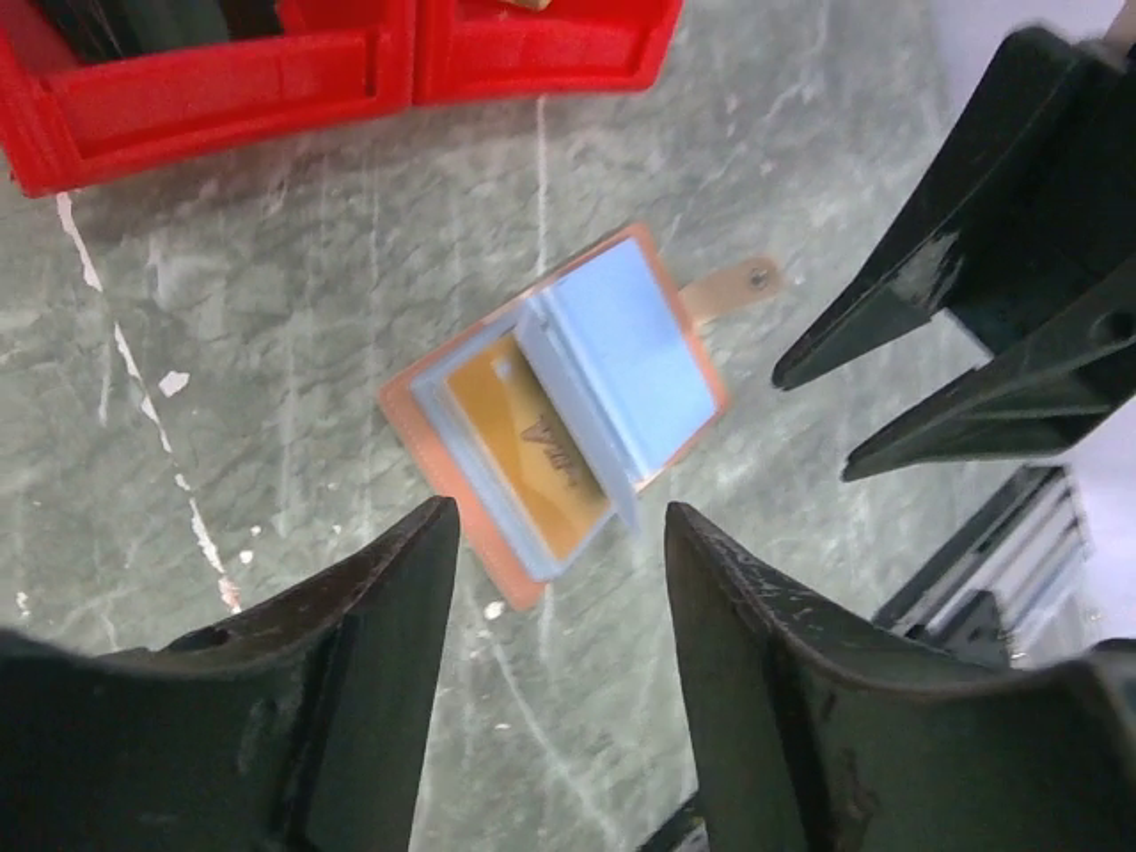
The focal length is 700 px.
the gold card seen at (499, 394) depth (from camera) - 27 centimeters.
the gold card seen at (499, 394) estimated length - 9 centimeters.
